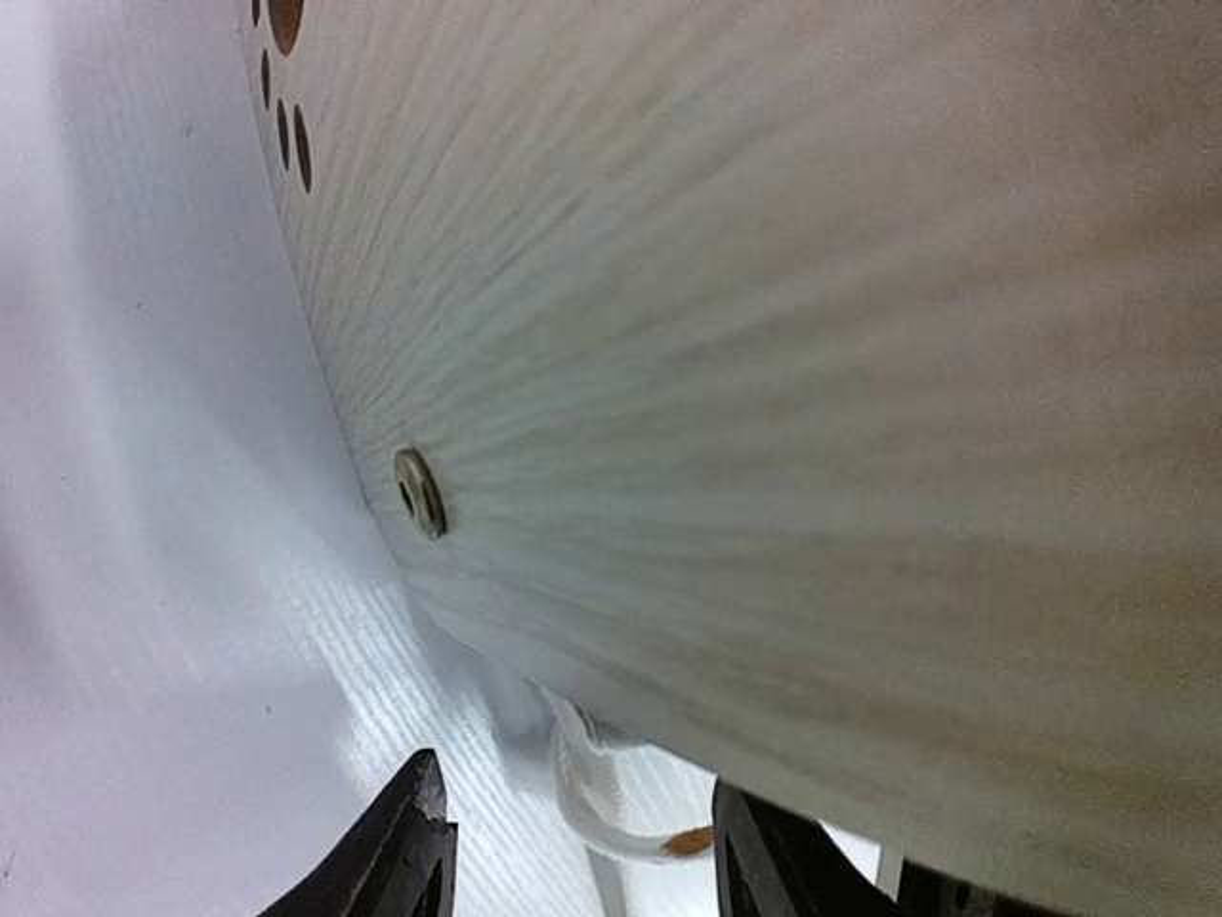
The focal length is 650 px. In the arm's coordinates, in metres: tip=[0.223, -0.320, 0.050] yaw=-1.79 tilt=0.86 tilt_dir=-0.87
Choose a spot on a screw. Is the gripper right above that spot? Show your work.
Screw: at (421, 493)
Going straight down, the gripper lands at: (468, 728)
Gap right in the image ≈ -0.032 m
Gap up in the image ≈ 0.043 m
Image right, in the arm's axes = (cos(yaw), sin(yaw)) = (cos(-1.79), sin(-1.79)) = (-0.217, -0.976)
Image up, in the arm's axes = (-sin(yaw), cos(yaw)) = (0.976, -0.217)
Move = gap right × image right + gap up × image up = -0.032 × (-0.217, -0.976) + 0.043 × (0.976, -0.217) = (0.049, 0.022) m
Target = tip + move = (0.223, -0.320) + (0.049, 0.022) = (0.272, -0.298) m
Distance to move = √(0.049² + 0.022²) = 0.054 m
Lined up (within 0.02 m)? 0.054 ≥ 0.02, so no
